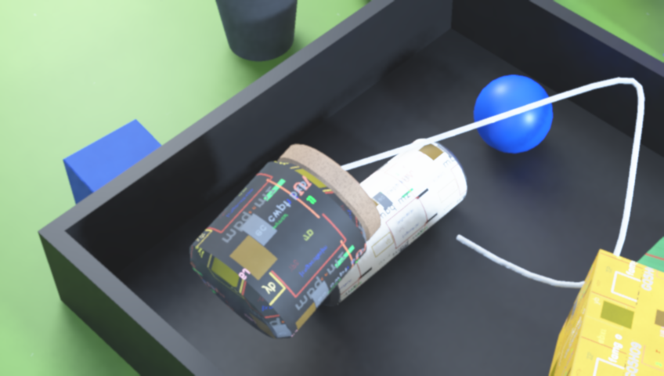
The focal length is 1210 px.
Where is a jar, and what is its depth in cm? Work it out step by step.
Location: (286, 240)
Endpoints: (227, 306), (347, 174)
Span in pixels = sqrt((347 - 227)^2 + (306 - 174)^2) = 178 px
Real span ≈ 11.3 cm
Depth = focal length * real span / span in pixels = 1210 * 11.3 / 178 = 76.8 cm
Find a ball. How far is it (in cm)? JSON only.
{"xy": [517, 125], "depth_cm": 86.2}
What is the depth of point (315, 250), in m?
0.70
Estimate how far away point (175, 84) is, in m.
0.96
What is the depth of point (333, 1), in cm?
102.6
